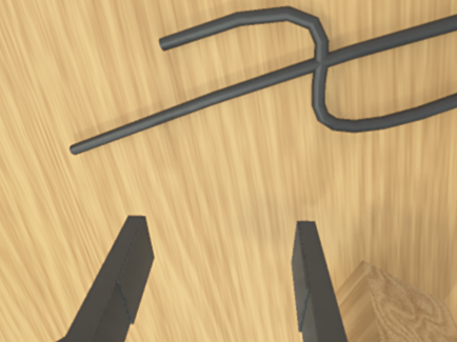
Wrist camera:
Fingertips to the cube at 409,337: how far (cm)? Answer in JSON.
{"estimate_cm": 6.7}
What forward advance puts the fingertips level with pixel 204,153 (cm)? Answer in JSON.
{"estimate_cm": 2.6}
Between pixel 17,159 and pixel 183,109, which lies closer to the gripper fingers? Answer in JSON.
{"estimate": "pixel 183,109"}
